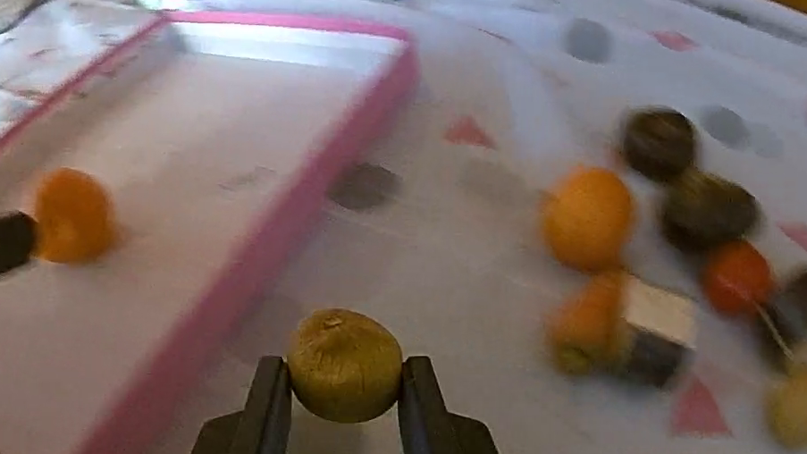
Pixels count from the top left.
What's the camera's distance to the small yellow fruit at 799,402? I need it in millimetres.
It's roughly 129 millimetres from the lens.
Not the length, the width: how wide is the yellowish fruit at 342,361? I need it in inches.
Approximately 0.9 inches.
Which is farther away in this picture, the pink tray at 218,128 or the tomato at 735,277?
Probably the pink tray.
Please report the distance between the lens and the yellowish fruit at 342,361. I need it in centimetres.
Looks like 10.7 centimetres.
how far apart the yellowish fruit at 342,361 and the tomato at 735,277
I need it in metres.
0.161 metres or so.
